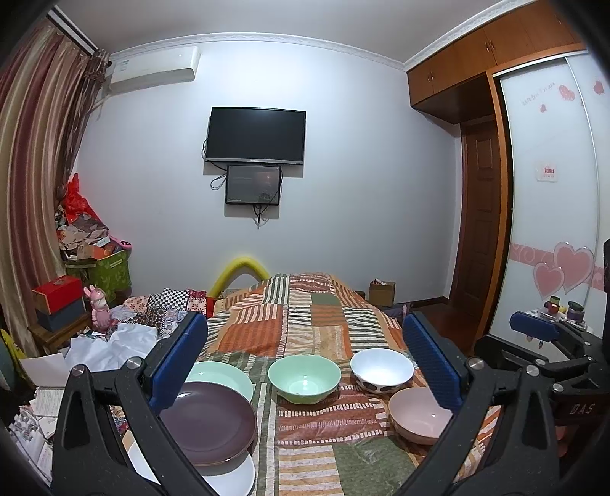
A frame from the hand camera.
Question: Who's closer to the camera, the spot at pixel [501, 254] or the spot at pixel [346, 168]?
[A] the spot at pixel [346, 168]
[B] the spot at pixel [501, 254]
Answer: [B]

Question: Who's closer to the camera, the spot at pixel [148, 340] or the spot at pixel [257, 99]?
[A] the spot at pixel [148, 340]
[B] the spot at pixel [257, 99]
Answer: [A]

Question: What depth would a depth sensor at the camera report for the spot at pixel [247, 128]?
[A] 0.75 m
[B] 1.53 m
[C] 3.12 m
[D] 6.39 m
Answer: [B]

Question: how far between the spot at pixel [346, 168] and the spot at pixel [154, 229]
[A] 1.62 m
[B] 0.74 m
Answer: [A]

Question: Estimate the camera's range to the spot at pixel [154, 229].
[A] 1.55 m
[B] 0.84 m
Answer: [A]

